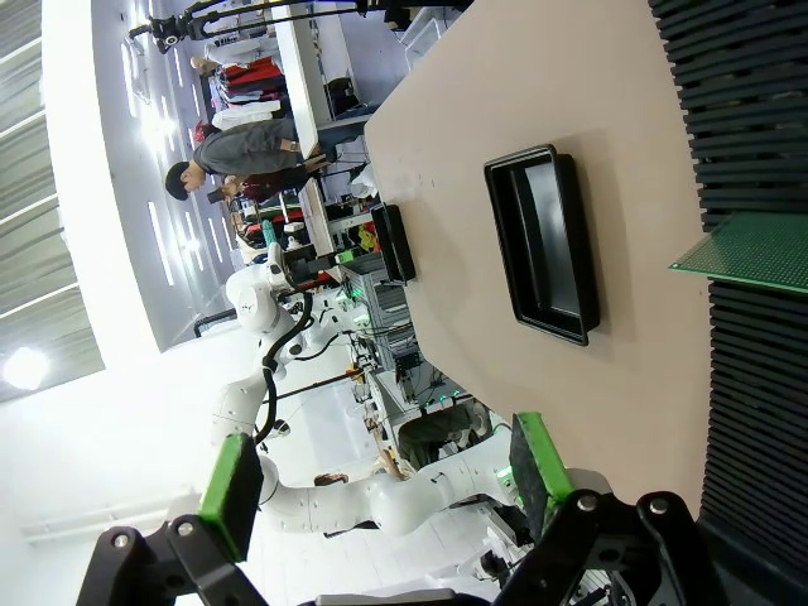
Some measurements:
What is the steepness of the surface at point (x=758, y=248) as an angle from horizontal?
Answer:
79°.
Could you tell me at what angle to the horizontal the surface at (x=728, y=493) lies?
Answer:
2°.
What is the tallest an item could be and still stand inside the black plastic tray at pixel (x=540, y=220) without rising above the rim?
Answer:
3 cm.
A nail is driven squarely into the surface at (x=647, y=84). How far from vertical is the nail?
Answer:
0°.
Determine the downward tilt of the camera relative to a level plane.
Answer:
13°.
